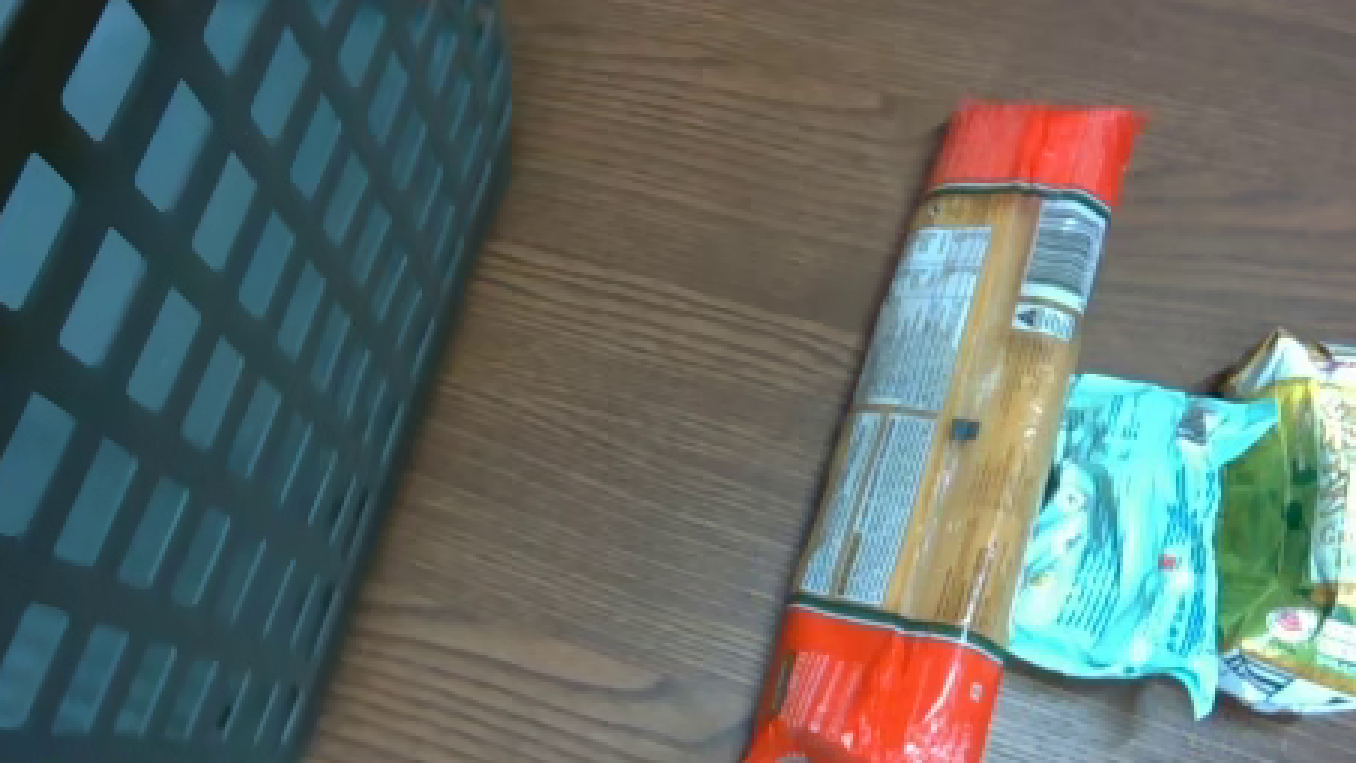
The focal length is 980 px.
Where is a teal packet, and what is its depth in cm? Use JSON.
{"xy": [1112, 614], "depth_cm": 33.7}
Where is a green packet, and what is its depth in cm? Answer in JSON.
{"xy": [1297, 617], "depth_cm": 31.7}
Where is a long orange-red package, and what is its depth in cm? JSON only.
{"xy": [887, 668], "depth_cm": 32.5}
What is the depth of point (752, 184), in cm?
43.5
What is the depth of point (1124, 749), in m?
0.354
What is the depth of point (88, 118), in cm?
17.3
